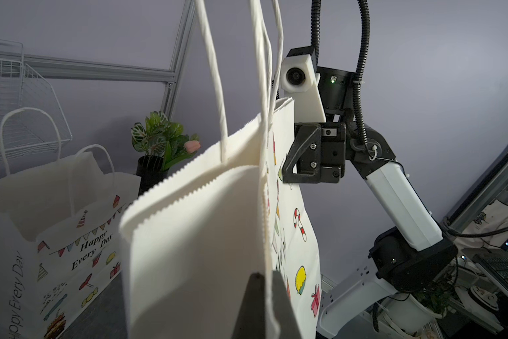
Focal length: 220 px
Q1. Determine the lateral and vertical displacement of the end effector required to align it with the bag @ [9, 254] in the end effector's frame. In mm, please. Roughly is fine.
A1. Left: 358 mm; down: 169 mm

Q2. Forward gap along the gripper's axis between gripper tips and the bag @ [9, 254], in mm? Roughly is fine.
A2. 163 mm

